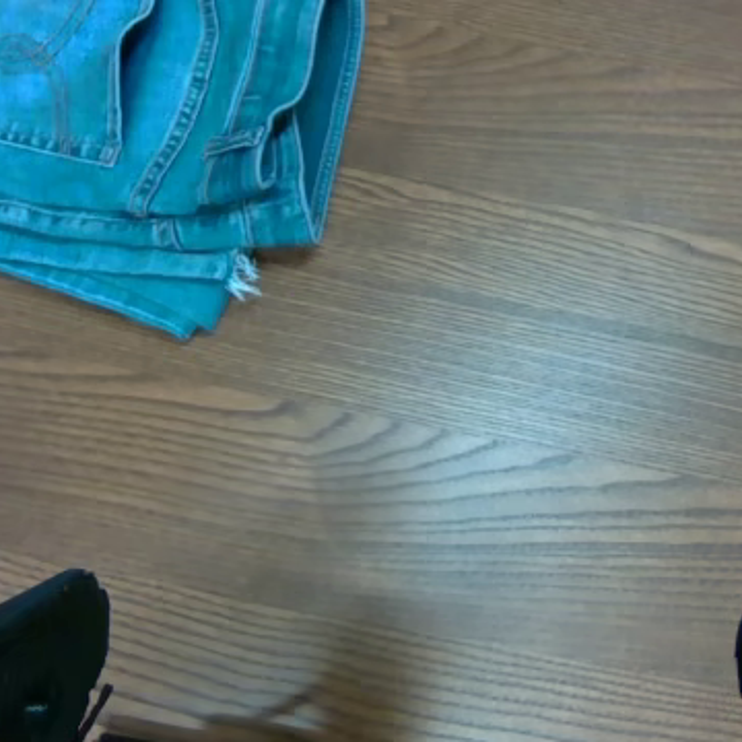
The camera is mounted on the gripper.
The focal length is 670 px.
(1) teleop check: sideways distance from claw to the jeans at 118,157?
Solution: left 18.6cm
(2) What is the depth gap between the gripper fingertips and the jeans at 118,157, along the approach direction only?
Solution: 34.2cm
